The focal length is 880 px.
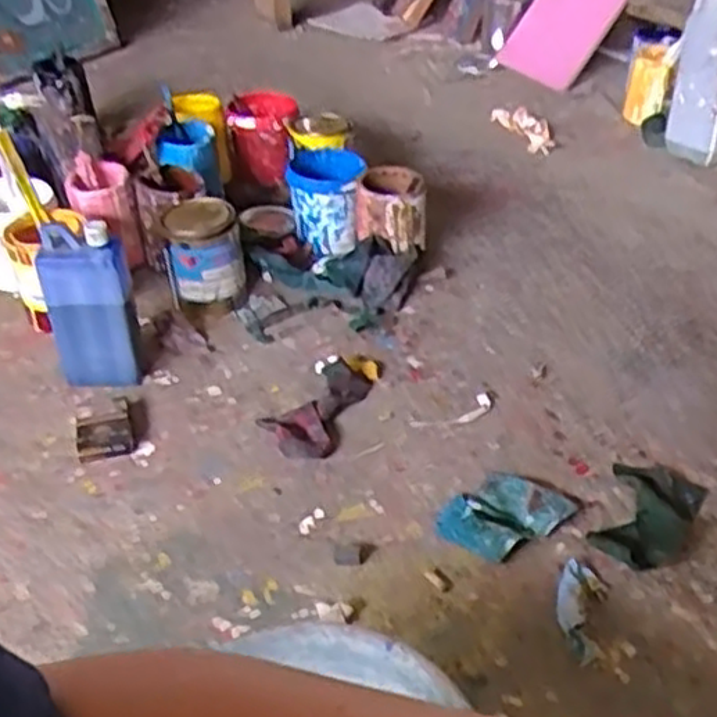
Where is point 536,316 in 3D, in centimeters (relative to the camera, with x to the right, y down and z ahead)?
(25.9, -6.0, 127.8)

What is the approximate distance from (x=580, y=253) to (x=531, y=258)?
3.23 inches

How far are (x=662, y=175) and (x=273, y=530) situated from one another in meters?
1.13

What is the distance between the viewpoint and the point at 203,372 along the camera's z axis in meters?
1.18

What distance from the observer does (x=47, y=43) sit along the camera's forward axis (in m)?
2.21

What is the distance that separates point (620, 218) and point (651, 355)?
43.6 centimetres

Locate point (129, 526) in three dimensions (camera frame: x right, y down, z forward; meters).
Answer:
(-0.251, 0.185, 0.965)

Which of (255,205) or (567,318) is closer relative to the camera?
(567,318)

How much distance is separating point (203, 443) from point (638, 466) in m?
0.52

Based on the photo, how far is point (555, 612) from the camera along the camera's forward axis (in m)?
0.83

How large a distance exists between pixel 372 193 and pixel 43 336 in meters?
0.51

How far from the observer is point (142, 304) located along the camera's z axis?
1330 millimetres

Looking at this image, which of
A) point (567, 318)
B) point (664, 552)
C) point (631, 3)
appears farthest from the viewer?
point (631, 3)

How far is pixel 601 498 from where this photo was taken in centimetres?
96.5

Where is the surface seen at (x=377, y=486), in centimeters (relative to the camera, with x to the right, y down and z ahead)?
(2.2, 14.8, 100.8)

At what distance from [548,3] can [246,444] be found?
164.5 cm

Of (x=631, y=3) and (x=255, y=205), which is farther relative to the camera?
(x=631, y=3)

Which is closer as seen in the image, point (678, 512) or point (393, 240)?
point (678, 512)

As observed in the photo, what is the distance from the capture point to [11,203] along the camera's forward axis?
54.03 inches

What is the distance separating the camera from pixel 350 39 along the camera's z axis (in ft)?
7.63

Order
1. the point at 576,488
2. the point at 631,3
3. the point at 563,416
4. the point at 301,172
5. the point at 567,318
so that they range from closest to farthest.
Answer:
the point at 576,488
the point at 563,416
the point at 567,318
the point at 301,172
the point at 631,3

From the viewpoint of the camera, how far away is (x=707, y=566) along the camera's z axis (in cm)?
87.8

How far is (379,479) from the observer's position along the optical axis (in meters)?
1.02
